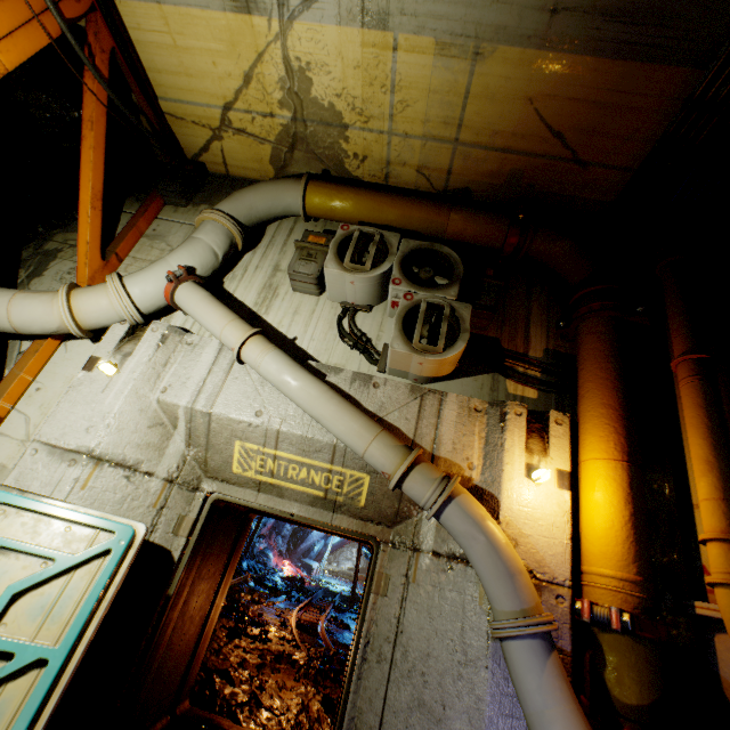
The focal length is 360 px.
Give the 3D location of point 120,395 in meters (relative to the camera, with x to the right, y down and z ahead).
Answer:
(-2.55, 0.31, 3.80)

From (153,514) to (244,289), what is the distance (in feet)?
9.56

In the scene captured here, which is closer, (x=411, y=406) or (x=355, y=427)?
(x=355, y=427)

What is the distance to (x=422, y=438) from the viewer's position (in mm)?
3734

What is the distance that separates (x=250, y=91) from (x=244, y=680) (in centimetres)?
850

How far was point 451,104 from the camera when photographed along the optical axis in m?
4.35

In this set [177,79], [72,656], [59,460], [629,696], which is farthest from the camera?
[177,79]

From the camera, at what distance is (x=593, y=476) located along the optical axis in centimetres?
331

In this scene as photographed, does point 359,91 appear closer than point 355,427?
No

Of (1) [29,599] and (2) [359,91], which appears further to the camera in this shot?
(2) [359,91]

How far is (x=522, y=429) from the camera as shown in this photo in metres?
3.65

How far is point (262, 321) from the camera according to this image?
475 centimetres

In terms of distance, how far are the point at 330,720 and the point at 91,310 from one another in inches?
241

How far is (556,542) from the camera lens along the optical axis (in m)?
3.17

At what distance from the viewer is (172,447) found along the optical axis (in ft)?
13.0

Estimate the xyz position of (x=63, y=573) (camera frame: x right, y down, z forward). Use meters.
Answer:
(-2.39, 1.65, 2.90)

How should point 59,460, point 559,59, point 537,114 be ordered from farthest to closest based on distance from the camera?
point 537,114 → point 559,59 → point 59,460

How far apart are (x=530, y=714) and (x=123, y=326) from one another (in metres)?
5.03

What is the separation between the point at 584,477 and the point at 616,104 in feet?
13.0

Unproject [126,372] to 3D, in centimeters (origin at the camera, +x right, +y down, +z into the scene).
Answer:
(-257, 8, 392)

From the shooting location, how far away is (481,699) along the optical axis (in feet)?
8.86

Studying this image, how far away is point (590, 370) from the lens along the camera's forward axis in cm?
381

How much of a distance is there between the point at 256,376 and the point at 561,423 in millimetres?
3246
